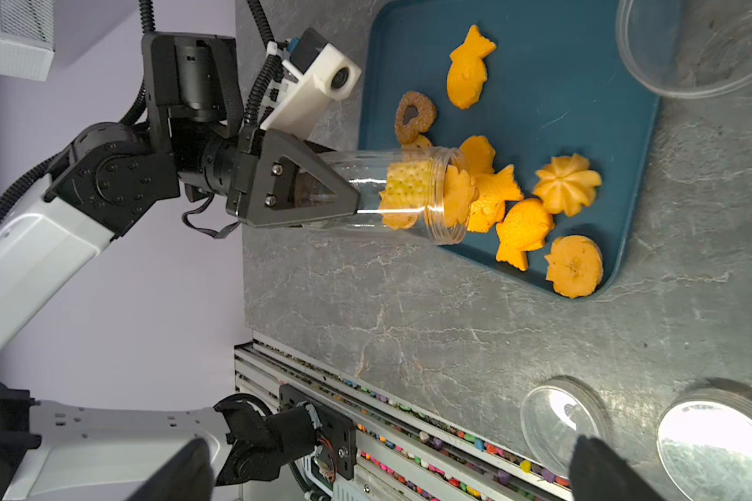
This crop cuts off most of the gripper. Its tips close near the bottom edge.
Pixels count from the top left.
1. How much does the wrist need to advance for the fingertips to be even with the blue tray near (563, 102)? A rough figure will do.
about 26 centimetres
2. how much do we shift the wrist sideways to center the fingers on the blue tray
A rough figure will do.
right by 13 centimetres
